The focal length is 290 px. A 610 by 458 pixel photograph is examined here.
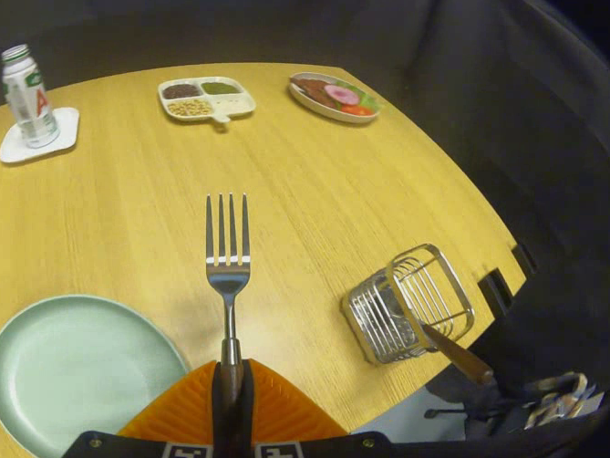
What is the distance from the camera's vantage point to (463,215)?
20.36 inches

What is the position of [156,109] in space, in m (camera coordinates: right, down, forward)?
(-0.243, -0.246, 0.422)

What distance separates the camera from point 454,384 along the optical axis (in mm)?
1274

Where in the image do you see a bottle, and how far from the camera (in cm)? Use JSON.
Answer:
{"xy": [27, 96], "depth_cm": 21.6}

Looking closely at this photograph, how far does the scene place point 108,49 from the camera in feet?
1.277

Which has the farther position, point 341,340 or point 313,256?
point 313,256

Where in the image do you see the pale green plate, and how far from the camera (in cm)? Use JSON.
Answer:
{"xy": [74, 366], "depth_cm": 16.7}

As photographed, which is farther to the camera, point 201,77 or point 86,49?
point 201,77

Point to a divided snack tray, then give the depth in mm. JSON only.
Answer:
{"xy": [205, 99], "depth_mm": 454}

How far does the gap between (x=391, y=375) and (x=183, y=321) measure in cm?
23.5

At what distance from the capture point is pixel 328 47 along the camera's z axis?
2.316 ft

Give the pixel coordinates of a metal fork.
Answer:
[234, 262]

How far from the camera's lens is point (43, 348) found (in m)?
0.160

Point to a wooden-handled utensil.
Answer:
[458,354]

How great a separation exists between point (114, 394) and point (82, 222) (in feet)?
0.710

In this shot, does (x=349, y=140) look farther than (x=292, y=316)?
Yes

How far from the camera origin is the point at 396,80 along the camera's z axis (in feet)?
2.607

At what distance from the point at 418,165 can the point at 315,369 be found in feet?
1.602

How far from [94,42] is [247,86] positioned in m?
0.356

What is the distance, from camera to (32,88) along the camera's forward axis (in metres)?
0.216

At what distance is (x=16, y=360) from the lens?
0.447ft

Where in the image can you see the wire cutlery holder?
(409, 303)

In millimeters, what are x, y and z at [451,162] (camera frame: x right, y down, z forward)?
(376, -187, 650)
